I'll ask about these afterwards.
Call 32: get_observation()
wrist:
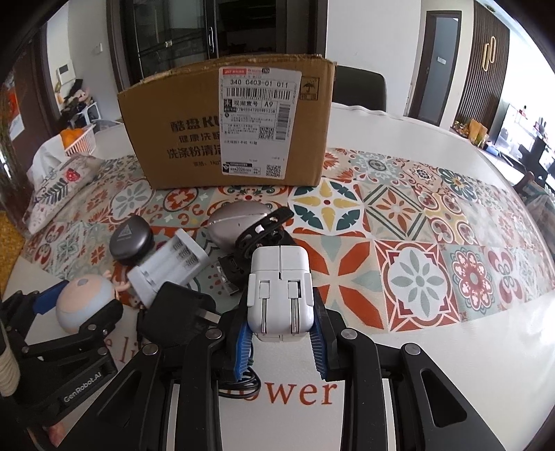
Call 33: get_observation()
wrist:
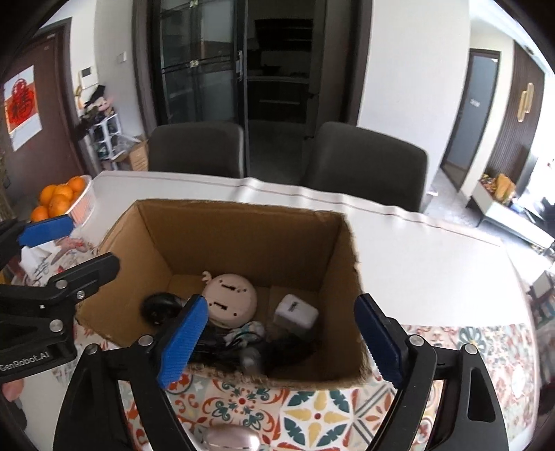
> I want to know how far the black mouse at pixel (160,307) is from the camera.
222 millimeters.
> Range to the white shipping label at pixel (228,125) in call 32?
195 millimeters.
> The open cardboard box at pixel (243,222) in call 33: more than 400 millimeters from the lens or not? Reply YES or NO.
NO.
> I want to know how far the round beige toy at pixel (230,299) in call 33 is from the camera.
253 millimeters.
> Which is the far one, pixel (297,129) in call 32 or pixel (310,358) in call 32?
Pixel (297,129) in call 32.
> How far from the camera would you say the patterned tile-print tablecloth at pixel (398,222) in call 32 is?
227 millimeters.
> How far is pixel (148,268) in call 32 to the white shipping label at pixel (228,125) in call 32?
165 millimeters.
